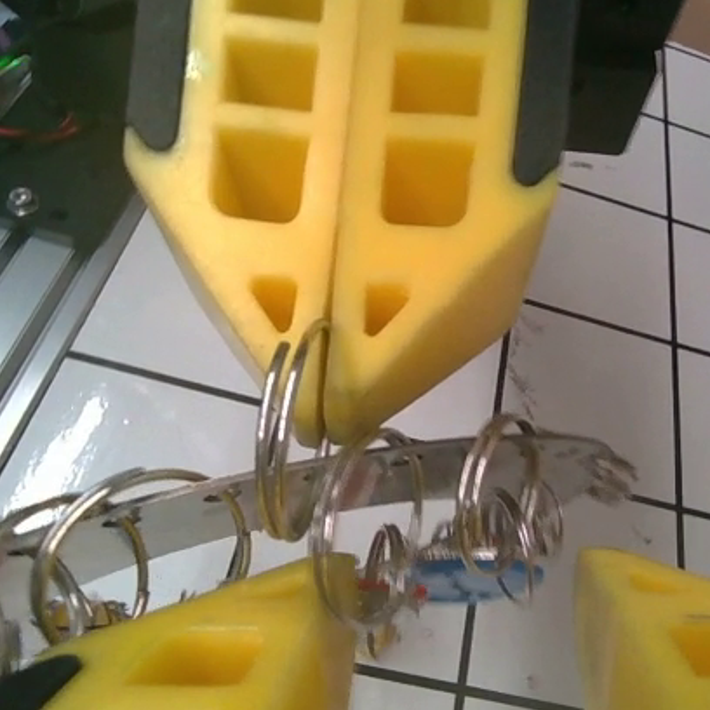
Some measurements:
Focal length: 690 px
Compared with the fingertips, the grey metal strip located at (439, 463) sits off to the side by 0.4 centimeters to the left.
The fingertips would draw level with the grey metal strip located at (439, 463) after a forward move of 1.4 centimeters.
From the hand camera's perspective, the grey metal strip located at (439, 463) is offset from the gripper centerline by 1.1 centimeters up.
